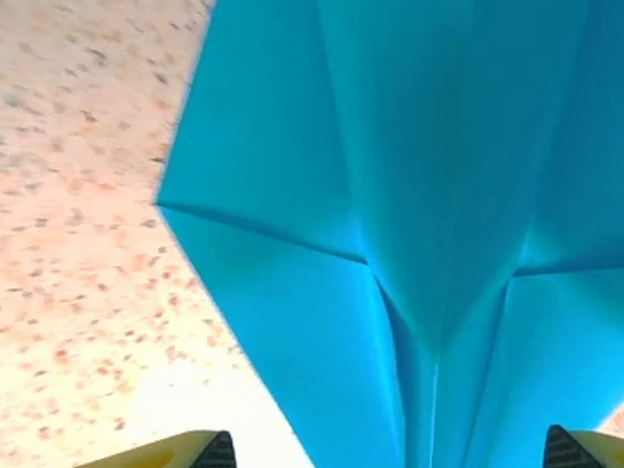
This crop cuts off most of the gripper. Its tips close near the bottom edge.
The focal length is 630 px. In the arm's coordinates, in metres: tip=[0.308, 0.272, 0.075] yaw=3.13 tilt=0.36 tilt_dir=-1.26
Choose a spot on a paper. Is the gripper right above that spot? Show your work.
Paper: pixel (453, 197)
Going straight down, the gripper lands at: (414, 368)
Offset right in the picture ≈ 0.009 m
Offset up in the picture ≈ 0.036 m
Picture right, in the arm's axes = (cos(yaw), sin(yaw)) = (cos(3.13), sin(3.13)) = (-1.000, 0.012)
Picture up, in the arm's axes = (-sin(yaw), cos(yaw)) = (-0.012, -1.000)
Move = offset right · picture right + offset up · picture up = 0.009 · (-1.000, 0.012) + 0.036 · (-0.012, -1.000) = (-0.009, -0.036) m
Target = tip + move = (0.308, 0.272) + (-0.009, -0.036) = (0.299, 0.236) m
Length of the move = √((-0.009)² + (-0.036)²) = 0.037 m
Lined up (within 0.02 m)? 0.037 ≥ 0.02, so no
